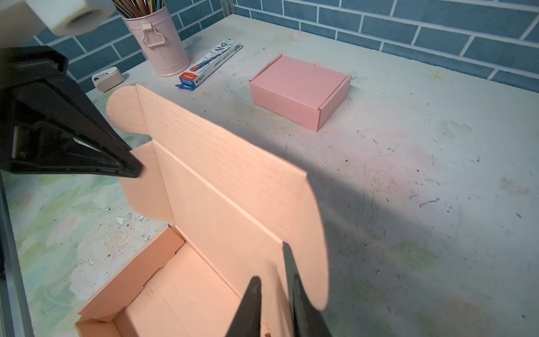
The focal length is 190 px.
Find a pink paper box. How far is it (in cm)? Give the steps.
Position in the image: (302, 90)
Opposite edges: (284, 116), (309, 63)
Size in pixels = sqrt((309 - 284)**2 + (116 - 63)**2) = 59 px
True size ~ 10.9 cm
Depth = focal length * true size / size in pixels = 190 * 10.9 / 59 = 35.1 cm
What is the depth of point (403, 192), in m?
0.253
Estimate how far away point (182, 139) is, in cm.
13.2
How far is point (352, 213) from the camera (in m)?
0.245
